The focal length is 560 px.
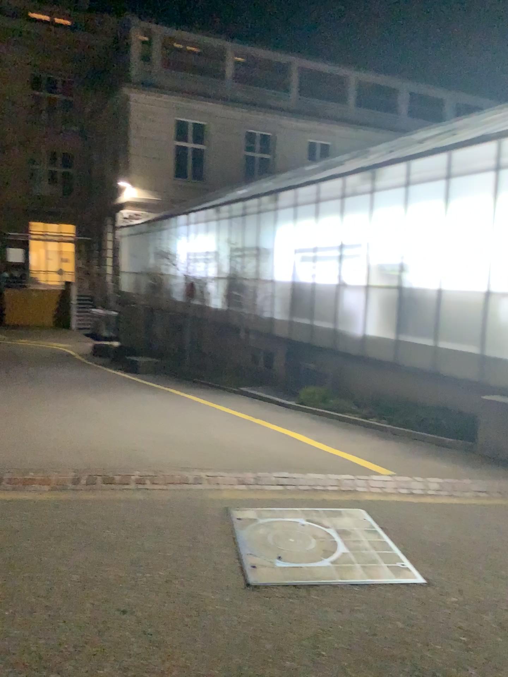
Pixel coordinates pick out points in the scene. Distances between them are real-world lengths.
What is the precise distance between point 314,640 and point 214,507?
1.65m

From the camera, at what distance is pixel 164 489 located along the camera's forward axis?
455 cm

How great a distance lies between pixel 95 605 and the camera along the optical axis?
2928 mm

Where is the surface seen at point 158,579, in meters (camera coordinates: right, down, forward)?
(-0.54, 1.42, 3.21)

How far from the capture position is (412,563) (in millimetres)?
3586

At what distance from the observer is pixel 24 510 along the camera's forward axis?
4.01 meters

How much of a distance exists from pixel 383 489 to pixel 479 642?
204 cm

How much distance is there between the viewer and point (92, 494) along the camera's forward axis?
171 inches

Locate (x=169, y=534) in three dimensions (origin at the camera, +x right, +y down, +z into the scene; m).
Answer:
(-0.56, 1.37, 3.79)

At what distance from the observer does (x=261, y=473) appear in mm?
4977

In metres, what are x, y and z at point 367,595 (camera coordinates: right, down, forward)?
(0.65, 1.49, 3.17)

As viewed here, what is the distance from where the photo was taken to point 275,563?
3.46 m

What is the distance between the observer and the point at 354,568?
11.3 ft

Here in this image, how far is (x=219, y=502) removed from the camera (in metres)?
4.38
